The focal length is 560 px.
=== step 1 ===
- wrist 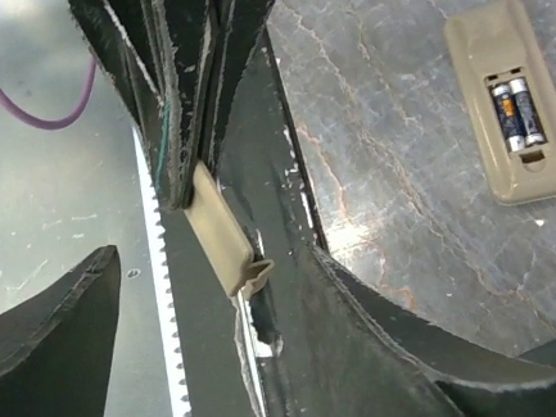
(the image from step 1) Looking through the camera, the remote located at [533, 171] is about 33.0 centimetres away.
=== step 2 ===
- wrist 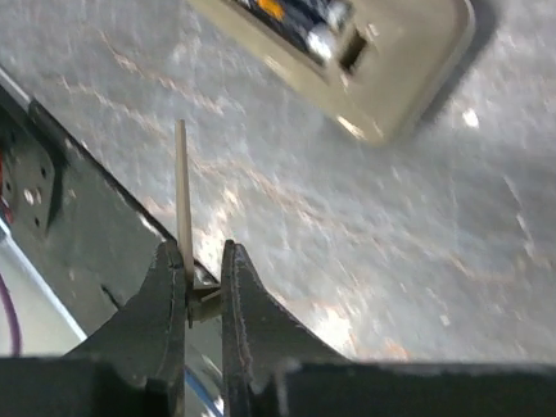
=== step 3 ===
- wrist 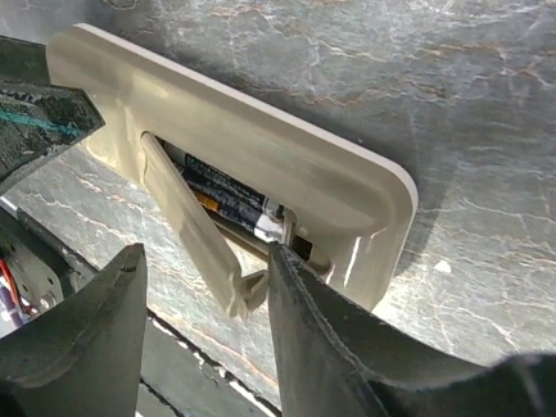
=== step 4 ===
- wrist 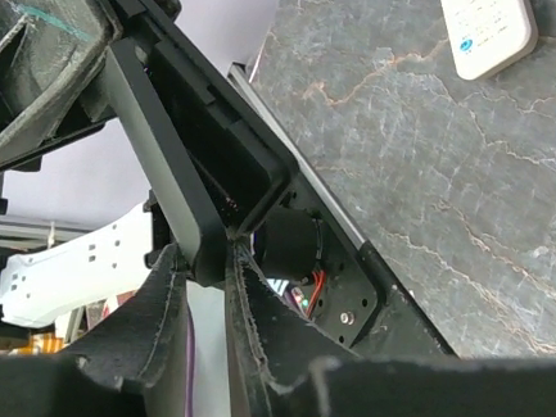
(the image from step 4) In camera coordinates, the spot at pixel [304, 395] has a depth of 3.3 centimetres.
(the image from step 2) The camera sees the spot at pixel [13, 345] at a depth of 40.5 centimetres.
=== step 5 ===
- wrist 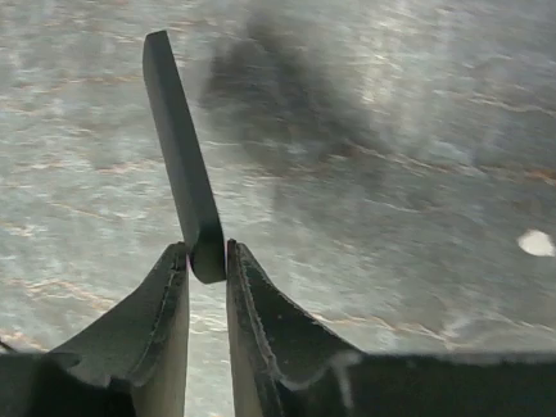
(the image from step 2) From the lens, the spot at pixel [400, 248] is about 19.3 centimetres away.
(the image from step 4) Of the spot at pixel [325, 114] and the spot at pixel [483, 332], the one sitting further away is the spot at pixel [325, 114].
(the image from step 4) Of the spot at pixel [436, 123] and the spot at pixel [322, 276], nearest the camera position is the spot at pixel [436, 123].
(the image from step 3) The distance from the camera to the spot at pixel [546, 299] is 13.8 centimetres.
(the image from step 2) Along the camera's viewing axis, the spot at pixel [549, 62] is 15.1 centimetres out.
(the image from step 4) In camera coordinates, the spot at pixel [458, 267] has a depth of 36.9 centimetres.
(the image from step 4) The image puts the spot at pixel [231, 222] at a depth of 14.1 centimetres.
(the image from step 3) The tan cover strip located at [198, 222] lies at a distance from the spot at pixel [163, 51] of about 6.1 centimetres.
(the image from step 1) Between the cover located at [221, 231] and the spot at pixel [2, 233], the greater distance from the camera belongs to the spot at pixel [2, 233].
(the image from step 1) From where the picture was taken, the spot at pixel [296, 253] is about 38.5 centimetres away.
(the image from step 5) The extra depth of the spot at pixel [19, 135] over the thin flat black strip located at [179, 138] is 8.6 centimetres.
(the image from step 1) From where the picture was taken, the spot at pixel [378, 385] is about 7.7 centimetres away.
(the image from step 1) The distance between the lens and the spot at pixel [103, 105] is 47.6 centimetres.
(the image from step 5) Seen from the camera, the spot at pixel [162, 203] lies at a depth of 19.4 centimetres.
